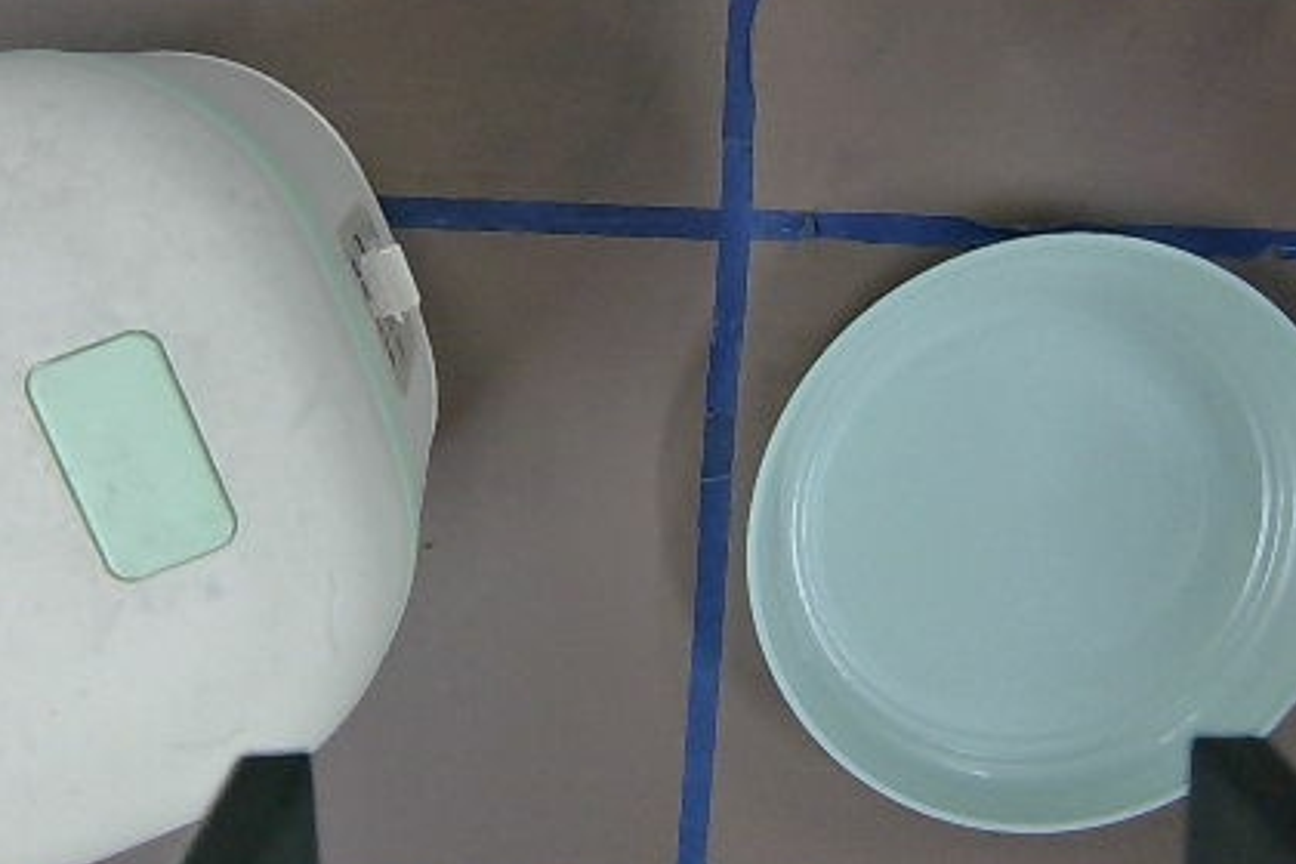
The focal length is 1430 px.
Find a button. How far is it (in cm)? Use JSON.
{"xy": [131, 455], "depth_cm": 26.6}
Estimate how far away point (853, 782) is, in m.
0.492
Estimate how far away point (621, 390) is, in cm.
46.3
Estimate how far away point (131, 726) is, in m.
0.276
